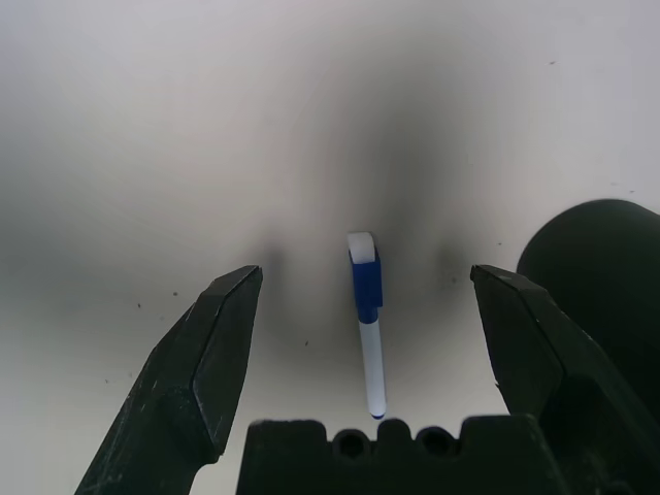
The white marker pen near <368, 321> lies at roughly 0.17 m from the camera.
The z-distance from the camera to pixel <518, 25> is 0.12 m.
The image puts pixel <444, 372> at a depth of 0.20 m.
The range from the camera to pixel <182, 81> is 0.12 m.
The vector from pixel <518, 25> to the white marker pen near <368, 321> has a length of 0.12 m.
